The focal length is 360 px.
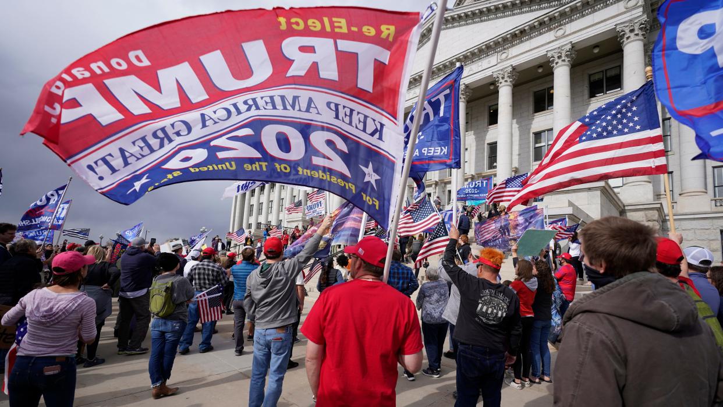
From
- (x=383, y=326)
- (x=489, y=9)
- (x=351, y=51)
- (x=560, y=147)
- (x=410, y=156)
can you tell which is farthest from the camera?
(x=489, y=9)

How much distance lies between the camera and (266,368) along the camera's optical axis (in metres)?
3.72

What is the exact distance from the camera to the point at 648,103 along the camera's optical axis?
16.4ft

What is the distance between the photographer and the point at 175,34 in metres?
2.86

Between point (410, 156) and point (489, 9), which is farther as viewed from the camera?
point (489, 9)

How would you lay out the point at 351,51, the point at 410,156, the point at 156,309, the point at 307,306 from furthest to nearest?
the point at 307,306 > the point at 156,309 > the point at 351,51 > the point at 410,156

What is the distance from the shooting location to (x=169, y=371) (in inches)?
182

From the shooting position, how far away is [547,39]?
24.8 metres

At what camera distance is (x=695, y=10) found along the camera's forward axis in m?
3.84

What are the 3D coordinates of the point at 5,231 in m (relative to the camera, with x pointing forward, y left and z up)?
(5.35, 5.36, -0.42)

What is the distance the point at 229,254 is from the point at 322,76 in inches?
296

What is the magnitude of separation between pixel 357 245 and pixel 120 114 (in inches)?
83.6

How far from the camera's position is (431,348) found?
5707mm

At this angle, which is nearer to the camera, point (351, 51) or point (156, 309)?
point (351, 51)

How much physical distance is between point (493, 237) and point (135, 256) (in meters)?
7.81

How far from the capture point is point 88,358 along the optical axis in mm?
5766

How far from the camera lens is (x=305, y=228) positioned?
89.7 feet

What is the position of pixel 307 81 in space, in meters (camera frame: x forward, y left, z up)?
(3.21, 0.49, 1.10)

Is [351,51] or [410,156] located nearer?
[410,156]

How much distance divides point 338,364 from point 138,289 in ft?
18.2

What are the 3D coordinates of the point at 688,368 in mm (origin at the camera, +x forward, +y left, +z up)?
(1391, -1282, -647)

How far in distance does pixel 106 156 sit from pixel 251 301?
2.45 metres

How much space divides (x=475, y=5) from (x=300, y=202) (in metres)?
22.1
